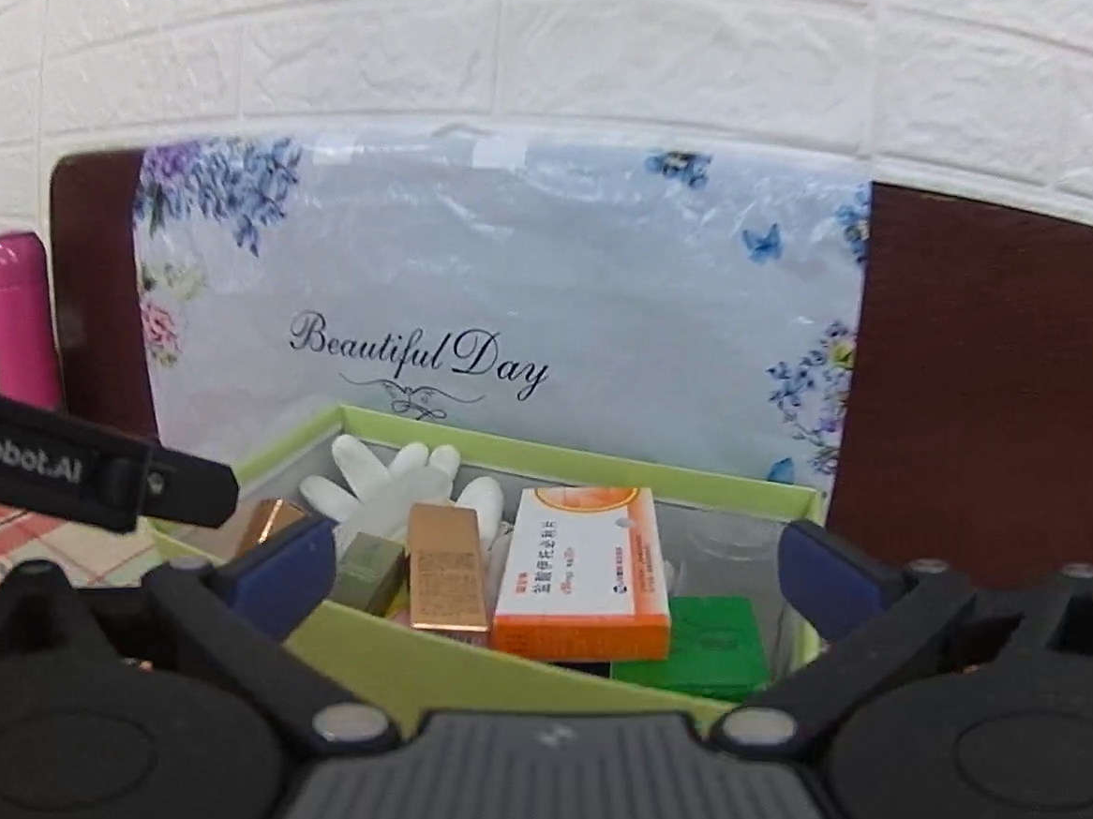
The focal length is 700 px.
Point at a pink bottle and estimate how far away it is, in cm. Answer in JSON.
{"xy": [18, 302], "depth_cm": 45.7}
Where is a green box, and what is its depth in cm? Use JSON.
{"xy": [403, 670], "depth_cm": 23.1}
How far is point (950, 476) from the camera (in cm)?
31.0
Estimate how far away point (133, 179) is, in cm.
45.2
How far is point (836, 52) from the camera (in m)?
0.30
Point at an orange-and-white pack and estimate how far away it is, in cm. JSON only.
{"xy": [586, 581], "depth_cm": 26.7}
